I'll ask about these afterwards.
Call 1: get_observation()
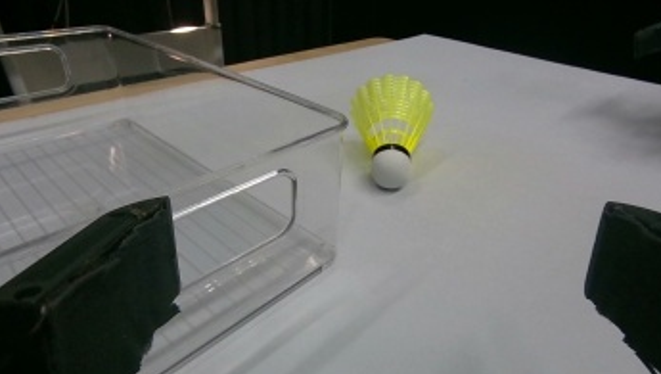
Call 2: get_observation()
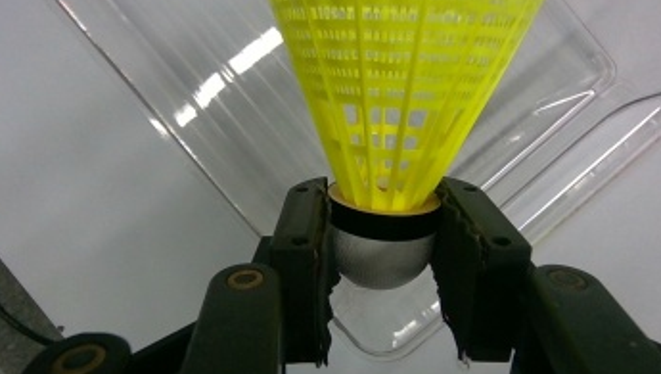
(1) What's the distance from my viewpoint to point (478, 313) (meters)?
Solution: 0.073
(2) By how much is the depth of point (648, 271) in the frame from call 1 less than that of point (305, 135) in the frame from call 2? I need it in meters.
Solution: 0.109
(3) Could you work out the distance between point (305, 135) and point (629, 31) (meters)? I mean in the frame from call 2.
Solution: 0.151
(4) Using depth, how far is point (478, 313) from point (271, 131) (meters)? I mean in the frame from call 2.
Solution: 0.129
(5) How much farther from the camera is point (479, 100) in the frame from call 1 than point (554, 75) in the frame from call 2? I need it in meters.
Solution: 0.270
